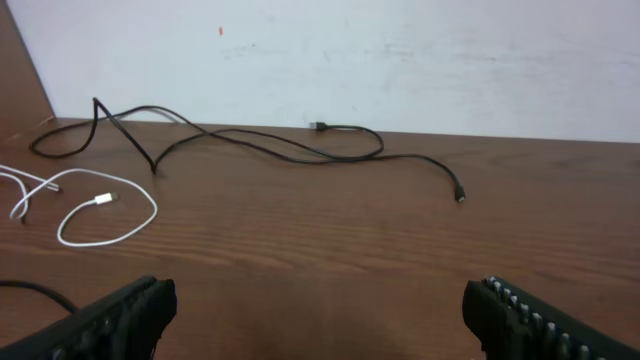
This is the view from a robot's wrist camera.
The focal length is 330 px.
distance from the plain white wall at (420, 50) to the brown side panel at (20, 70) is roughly 689 mm
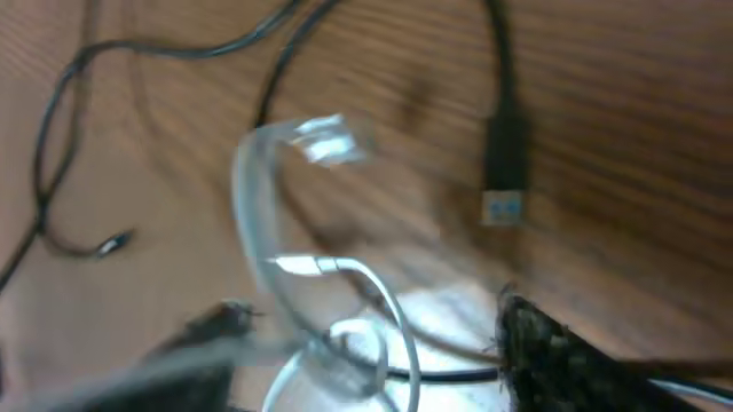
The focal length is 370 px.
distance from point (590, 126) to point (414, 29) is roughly 79 mm
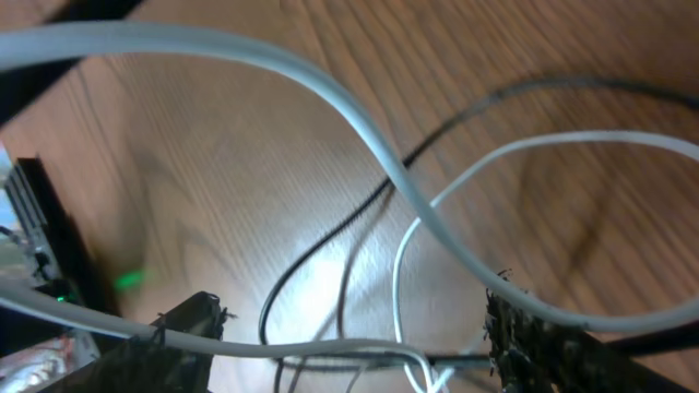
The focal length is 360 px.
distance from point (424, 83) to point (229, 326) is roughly 272 mm
